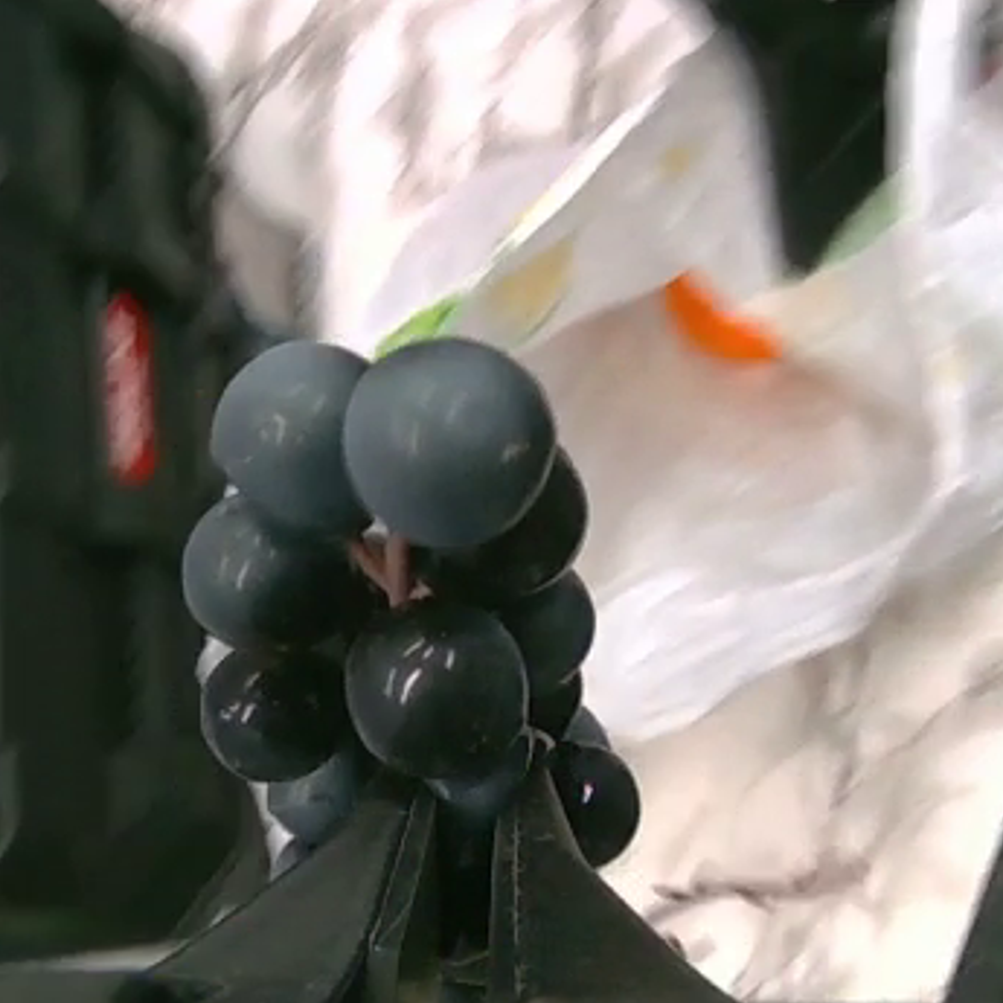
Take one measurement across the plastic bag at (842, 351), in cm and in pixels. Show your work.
True size ~ 17.2 cm
Edges: (679, 64), (959, 557)
Size in pixels = sqrt((959 - 679)**2 + (557 - 64)**2) = 567 px
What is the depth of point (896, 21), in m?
0.33
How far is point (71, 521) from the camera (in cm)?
39.3
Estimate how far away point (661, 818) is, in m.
0.51
